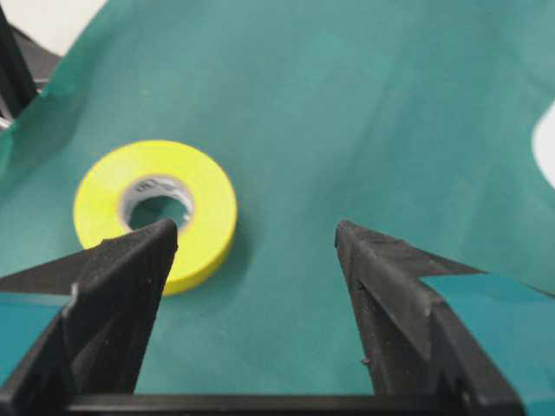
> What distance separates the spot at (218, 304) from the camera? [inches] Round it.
about 10 inches
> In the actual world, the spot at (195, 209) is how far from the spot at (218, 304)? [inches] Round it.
about 2 inches
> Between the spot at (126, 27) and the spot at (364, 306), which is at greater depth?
the spot at (126, 27)
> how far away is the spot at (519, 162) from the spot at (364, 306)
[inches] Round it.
about 9 inches
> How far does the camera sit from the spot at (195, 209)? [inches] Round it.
about 11 inches
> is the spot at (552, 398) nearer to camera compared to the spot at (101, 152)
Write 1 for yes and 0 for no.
1
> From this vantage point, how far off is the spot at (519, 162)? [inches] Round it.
about 13 inches
